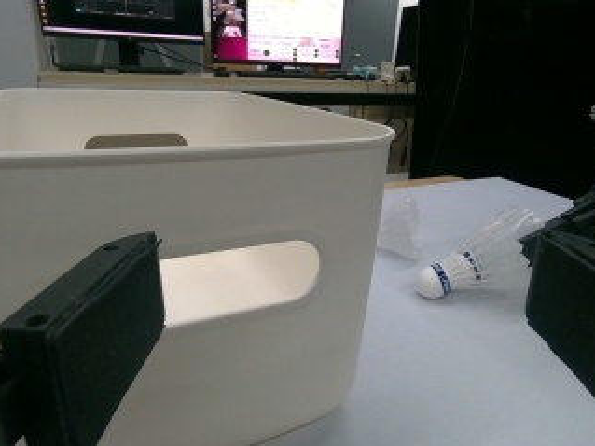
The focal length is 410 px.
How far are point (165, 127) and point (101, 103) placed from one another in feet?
0.171

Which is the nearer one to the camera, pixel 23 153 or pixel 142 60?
pixel 23 153

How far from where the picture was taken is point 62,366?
58mm

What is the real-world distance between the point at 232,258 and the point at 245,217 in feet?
0.753

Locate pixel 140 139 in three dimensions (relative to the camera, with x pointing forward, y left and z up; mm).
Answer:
(349, 134, 72)

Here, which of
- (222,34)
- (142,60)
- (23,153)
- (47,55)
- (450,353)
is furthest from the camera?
(142,60)

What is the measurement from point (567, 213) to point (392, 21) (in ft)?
11.018

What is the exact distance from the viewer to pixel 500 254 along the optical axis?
0.320m

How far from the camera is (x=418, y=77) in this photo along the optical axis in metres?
1.533

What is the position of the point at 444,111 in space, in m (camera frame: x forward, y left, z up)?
(1.513, -0.554, 0.421)

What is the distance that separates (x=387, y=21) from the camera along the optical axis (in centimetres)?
323.3

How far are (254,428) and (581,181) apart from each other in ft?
4.363

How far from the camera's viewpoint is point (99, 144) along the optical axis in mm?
336

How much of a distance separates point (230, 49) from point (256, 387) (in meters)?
1.783

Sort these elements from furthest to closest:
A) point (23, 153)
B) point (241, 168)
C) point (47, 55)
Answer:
point (47, 55) > point (241, 168) > point (23, 153)

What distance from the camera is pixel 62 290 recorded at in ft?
0.224

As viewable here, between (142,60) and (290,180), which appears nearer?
(290,180)

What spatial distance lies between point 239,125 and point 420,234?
239 millimetres

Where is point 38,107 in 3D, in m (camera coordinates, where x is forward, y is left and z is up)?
(0.305, 0.195, 0.087)

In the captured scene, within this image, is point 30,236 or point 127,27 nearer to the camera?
point 30,236

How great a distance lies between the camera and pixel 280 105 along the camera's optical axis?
28.7cm

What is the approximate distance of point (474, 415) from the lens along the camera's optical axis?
0.218 meters

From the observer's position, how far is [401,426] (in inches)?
8.26
